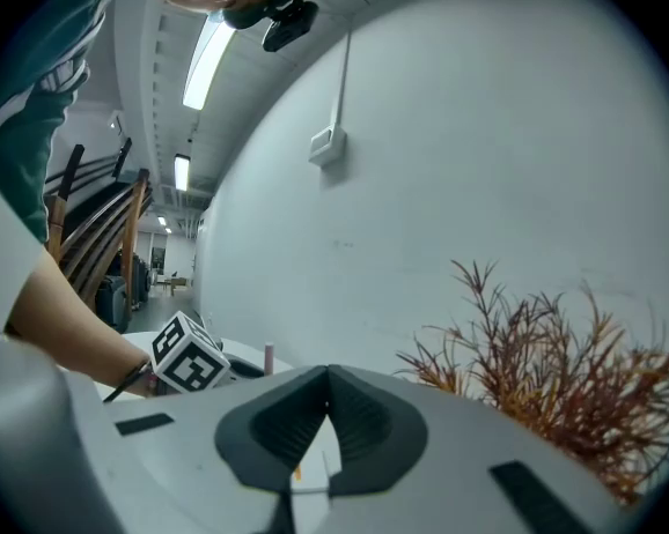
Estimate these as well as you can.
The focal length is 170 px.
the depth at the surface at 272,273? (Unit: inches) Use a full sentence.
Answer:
The distance from the camera to the surface at 272,273 is 23.2 in.
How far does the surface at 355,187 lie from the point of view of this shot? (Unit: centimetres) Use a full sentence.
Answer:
From the lens, the surface at 355,187 is about 36.0 cm away.
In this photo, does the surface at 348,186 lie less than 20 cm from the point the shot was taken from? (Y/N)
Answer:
N.
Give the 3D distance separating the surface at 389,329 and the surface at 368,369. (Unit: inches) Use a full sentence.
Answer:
The distance separating the surface at 389,329 and the surface at 368,369 is roughly 3.4 in.
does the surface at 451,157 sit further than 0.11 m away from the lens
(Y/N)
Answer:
Y.
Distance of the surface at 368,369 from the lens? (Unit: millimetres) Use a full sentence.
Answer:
Seen from the camera, the surface at 368,369 lies at a depth of 284 mm.
